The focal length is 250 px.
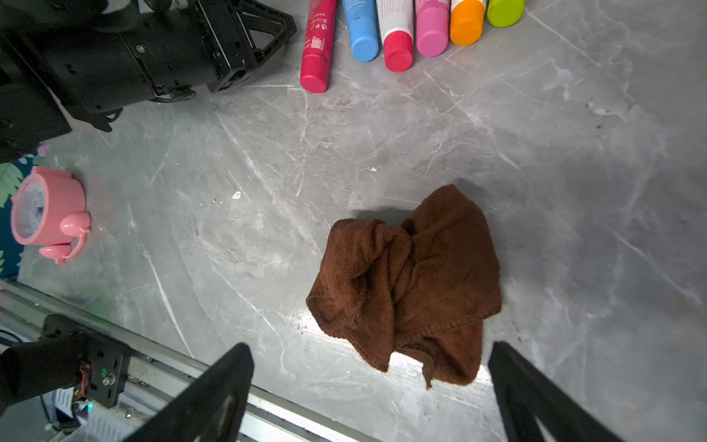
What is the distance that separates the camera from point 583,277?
18.7 centimetres

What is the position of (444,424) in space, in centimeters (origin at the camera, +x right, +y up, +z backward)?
(7.0, -16.5, -21.0)

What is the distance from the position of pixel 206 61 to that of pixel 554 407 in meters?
0.303

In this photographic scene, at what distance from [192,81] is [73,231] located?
378mm

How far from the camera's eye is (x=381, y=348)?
0.668 ft

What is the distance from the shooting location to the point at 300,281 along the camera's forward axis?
26.6 cm

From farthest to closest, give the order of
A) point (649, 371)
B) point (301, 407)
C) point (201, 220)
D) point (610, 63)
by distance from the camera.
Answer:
point (201, 220) > point (301, 407) > point (610, 63) > point (649, 371)

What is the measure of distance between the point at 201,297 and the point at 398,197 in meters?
0.271

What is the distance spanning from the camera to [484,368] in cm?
20.4

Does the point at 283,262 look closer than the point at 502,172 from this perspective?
No

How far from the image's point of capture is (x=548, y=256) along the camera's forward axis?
0.196m

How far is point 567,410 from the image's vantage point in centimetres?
6.2

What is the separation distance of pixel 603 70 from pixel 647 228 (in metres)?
0.118

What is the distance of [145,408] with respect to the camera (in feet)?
1.048

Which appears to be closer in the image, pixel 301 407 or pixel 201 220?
pixel 301 407

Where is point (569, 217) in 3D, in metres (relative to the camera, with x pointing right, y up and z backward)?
(0.162, -0.001, -0.194)

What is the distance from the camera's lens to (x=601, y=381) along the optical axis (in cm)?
17.8

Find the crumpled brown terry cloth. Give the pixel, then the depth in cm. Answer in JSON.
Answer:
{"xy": [413, 282], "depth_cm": 20.6}
